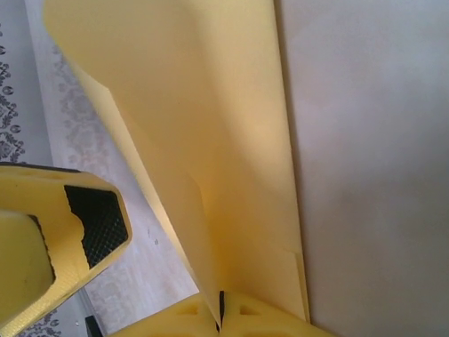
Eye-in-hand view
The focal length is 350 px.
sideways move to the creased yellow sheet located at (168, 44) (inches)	0.4 left
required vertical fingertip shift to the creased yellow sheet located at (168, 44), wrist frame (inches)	2.6 up
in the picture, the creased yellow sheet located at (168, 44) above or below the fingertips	above
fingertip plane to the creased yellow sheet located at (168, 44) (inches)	0.4
